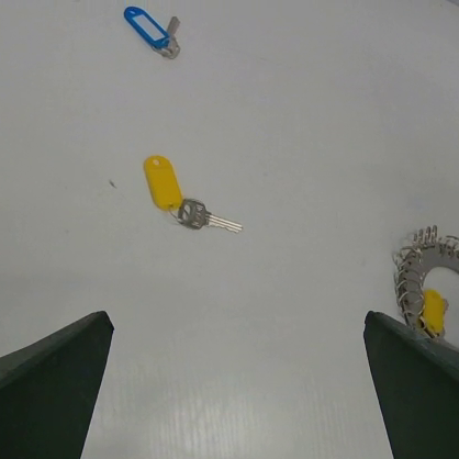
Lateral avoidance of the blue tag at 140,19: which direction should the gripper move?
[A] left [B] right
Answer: B
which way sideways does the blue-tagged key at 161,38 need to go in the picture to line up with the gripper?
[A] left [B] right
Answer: B
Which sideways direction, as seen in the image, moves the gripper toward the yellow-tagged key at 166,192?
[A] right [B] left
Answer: B
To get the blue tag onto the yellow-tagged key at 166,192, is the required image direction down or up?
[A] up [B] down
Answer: B
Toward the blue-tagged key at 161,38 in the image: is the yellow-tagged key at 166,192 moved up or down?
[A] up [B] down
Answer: A
